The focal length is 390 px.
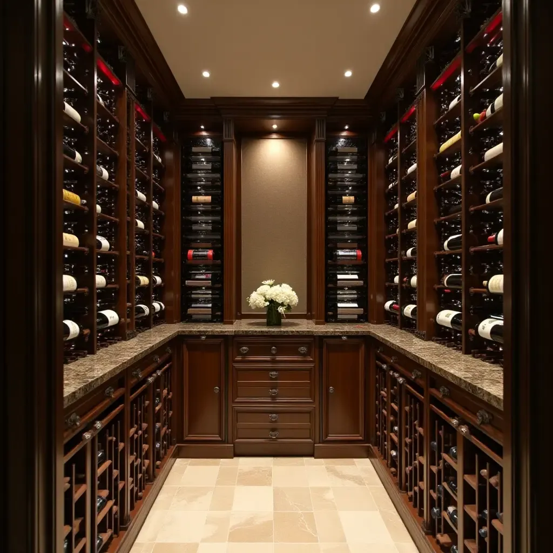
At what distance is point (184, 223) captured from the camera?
151 inches

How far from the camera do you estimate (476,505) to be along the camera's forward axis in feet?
5.15

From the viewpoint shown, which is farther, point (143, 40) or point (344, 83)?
point (344, 83)

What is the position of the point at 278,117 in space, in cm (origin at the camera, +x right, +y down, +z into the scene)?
(2, -148, 365)

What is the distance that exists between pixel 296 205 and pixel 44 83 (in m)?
3.07

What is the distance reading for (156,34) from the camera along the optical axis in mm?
2650

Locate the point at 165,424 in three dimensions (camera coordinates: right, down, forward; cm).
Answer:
(-88, 117, 311)

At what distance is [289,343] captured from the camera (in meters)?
3.39

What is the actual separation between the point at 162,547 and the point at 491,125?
285cm

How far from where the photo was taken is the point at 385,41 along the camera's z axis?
108 inches

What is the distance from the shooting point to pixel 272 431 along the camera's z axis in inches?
133

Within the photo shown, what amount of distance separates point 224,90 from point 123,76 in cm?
106

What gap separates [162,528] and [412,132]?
3303 mm

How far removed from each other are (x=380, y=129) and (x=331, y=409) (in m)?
2.59

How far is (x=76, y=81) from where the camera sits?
201cm

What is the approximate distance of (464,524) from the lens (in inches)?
66.0

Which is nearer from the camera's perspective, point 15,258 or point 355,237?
point 15,258

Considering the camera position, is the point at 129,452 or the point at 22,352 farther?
the point at 129,452

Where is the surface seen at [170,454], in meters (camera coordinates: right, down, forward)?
(-0.84, 1.42, 3.13)

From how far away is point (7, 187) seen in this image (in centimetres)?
101

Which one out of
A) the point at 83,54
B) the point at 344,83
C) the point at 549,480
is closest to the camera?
the point at 549,480

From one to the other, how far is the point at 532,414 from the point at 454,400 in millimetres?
834

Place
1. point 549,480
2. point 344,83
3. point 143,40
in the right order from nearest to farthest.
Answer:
point 549,480, point 143,40, point 344,83
